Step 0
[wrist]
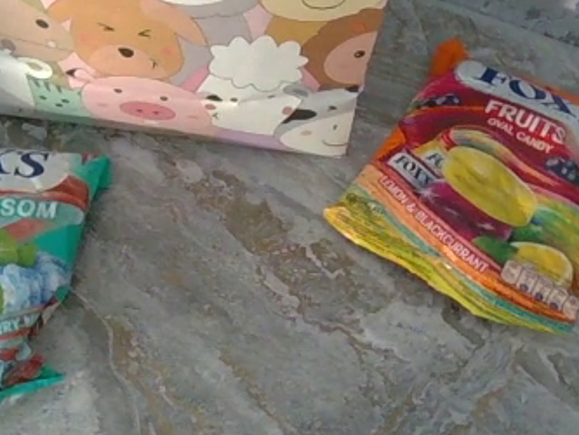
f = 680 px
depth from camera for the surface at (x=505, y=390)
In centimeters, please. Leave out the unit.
33.7
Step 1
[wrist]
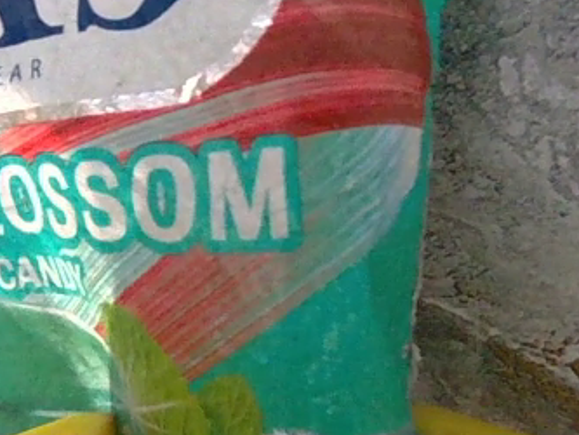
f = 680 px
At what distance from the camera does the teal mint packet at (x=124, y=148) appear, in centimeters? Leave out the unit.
7.6
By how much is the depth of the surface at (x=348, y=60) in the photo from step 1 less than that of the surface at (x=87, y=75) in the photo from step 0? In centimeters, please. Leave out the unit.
26.0
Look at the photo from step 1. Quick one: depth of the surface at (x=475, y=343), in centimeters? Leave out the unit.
9.9
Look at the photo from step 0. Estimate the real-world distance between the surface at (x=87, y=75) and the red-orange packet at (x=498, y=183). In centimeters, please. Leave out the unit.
21.4
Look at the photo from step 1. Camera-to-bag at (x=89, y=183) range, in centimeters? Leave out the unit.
7.9
